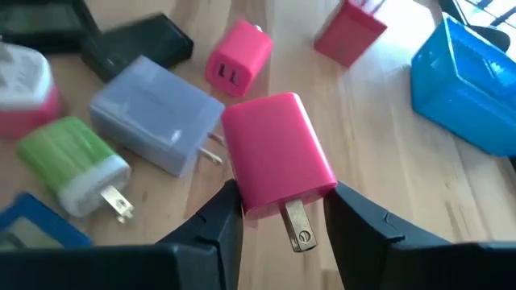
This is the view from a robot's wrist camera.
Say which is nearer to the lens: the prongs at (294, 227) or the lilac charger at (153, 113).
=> The prongs.
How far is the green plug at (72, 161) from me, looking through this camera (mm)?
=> ~110 millimeters.
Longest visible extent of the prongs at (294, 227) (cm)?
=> ~1.7 centimeters.
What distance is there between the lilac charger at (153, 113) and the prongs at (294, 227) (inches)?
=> ~3.8 inches.
